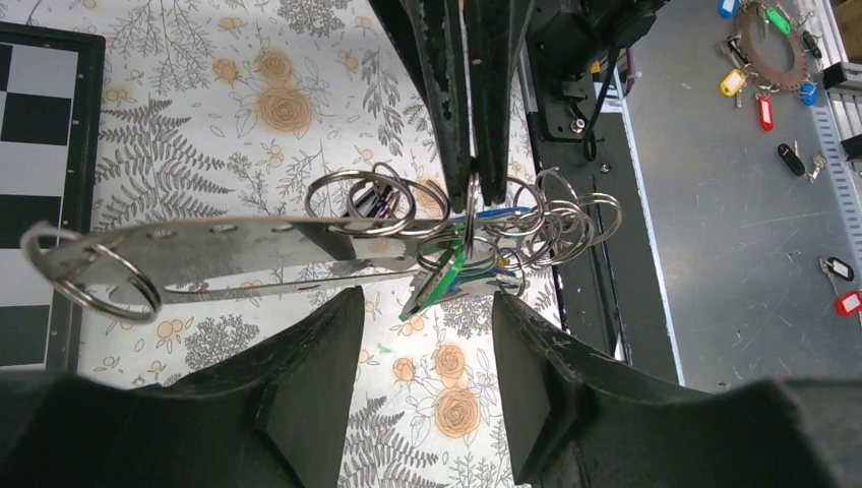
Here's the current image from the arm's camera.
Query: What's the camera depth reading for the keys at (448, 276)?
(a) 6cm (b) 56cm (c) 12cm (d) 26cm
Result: c
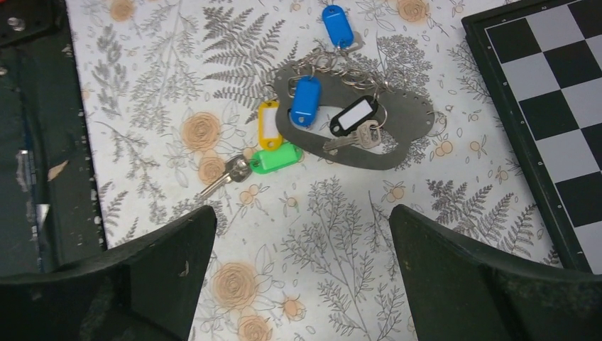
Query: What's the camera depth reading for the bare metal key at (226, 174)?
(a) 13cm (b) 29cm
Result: b
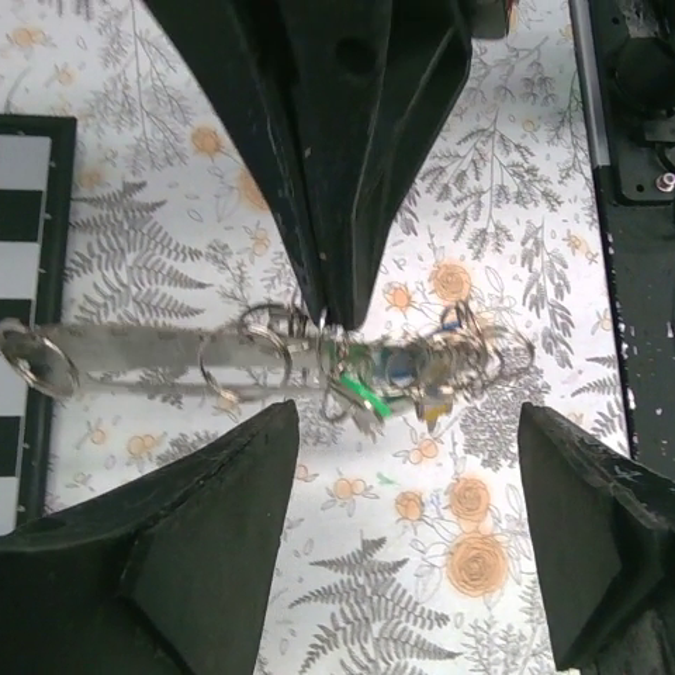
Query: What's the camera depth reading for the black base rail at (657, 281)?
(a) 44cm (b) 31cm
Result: a
